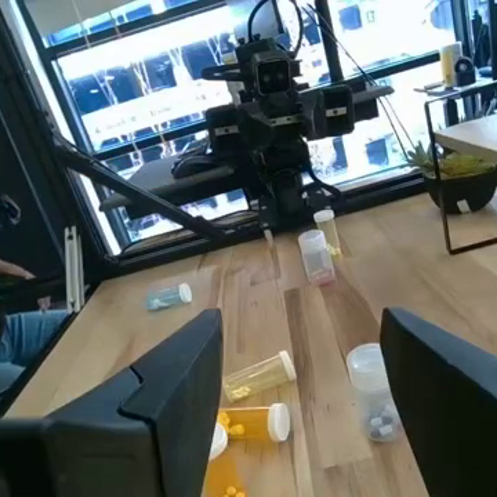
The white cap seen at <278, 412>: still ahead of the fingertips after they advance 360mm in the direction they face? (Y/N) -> N
